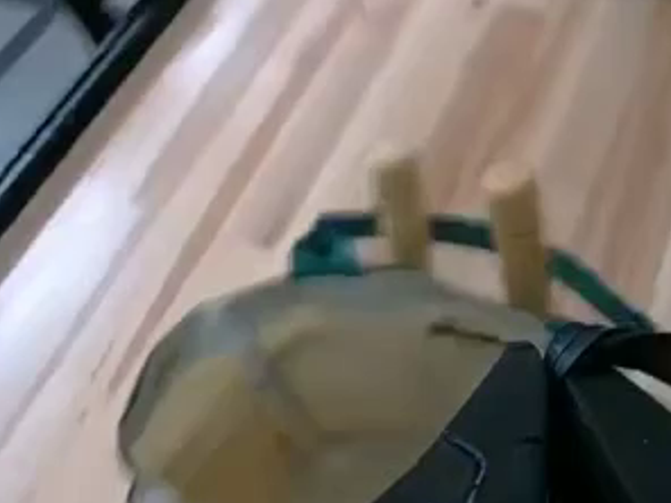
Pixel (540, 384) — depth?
8.6 cm

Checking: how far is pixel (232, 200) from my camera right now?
50.0 cm

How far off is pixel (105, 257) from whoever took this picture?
49.8 cm

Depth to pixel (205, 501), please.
27.6 cm

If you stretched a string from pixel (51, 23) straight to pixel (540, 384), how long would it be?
233.8 cm

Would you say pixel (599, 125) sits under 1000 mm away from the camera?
Yes

